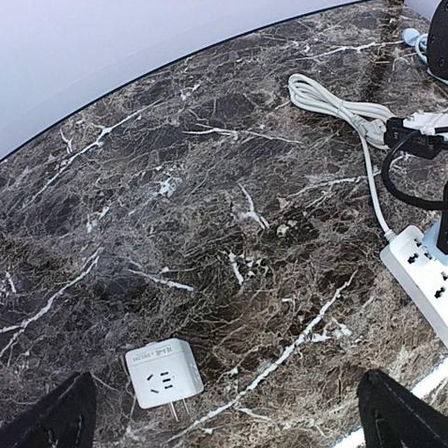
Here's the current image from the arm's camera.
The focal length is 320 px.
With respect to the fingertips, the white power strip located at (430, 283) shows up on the right side of the frame.
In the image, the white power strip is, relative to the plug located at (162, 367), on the right.
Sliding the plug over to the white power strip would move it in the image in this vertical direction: up.
